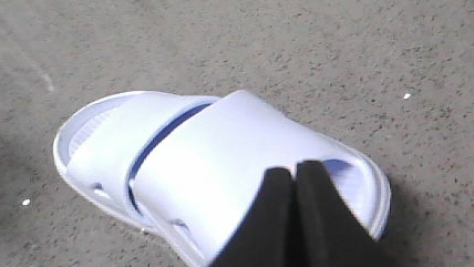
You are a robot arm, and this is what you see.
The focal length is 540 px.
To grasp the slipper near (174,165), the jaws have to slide left.
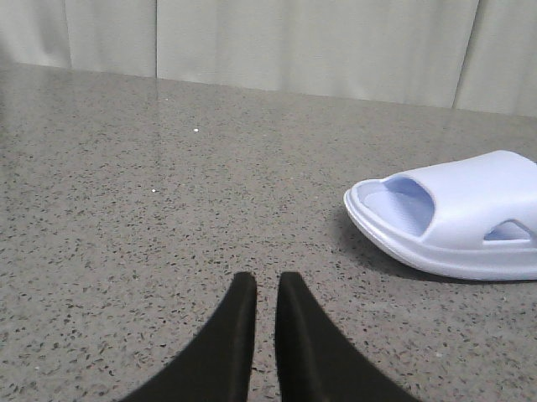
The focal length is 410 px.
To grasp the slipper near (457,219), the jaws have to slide right.
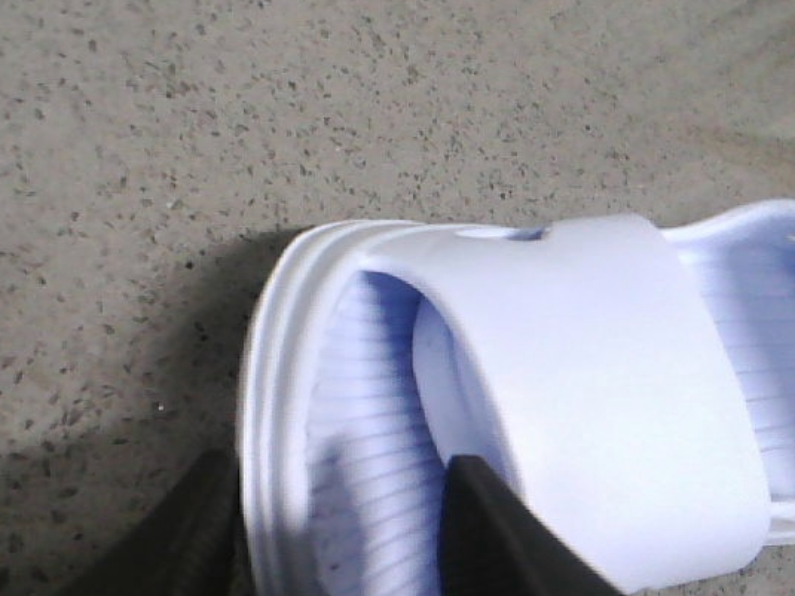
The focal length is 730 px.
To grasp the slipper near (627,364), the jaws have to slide right.
